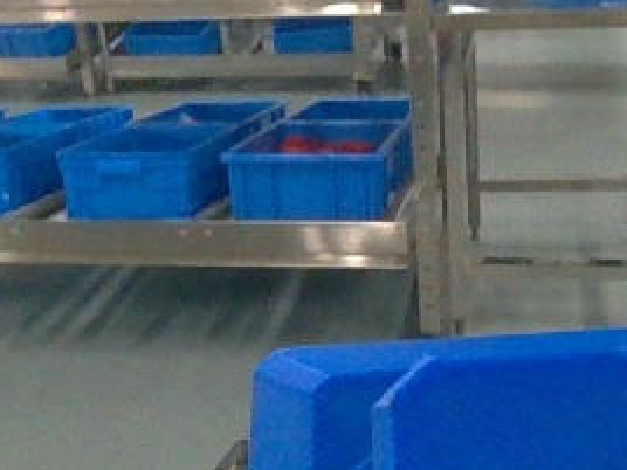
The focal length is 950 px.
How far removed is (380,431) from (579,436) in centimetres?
1.6

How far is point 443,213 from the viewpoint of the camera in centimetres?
227.5

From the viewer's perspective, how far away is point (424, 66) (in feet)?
6.423

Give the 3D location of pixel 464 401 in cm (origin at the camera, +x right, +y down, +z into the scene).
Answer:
(1.2, 1.3, 7.5)

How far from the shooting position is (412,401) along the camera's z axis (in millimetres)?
75

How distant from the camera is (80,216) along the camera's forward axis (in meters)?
2.241

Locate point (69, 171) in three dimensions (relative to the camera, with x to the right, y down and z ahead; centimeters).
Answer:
(-54.8, -14.1, 221.1)

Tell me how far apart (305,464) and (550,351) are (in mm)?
22

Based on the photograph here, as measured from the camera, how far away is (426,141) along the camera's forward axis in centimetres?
205.7

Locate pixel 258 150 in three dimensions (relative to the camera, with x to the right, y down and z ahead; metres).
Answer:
(-0.126, -0.198, 2.271)

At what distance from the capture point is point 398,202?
2187 mm

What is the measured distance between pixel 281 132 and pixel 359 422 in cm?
239.9

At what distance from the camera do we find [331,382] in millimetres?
79

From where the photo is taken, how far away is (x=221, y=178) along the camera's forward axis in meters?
2.323

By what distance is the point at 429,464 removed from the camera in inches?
2.82

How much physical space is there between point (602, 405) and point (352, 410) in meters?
0.020
